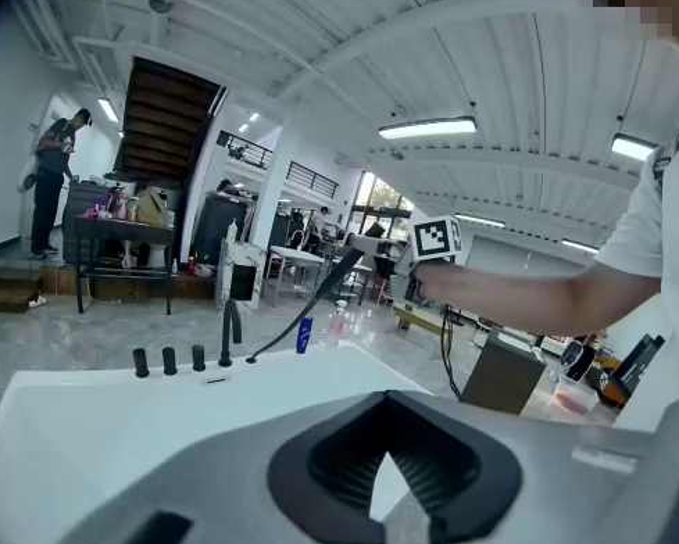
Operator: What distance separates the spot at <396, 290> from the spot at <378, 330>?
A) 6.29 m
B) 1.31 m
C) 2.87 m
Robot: C
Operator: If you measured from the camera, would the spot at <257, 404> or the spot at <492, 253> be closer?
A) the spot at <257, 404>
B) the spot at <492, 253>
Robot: A
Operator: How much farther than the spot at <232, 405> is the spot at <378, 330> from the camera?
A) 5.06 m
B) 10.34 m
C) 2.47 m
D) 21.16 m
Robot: C
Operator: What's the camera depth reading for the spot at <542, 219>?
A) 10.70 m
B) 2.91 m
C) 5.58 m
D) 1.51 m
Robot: B
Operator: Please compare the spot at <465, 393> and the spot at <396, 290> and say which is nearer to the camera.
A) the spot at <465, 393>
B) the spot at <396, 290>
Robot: B
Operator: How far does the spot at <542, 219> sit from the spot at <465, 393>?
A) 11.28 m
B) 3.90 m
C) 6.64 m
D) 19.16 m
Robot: B
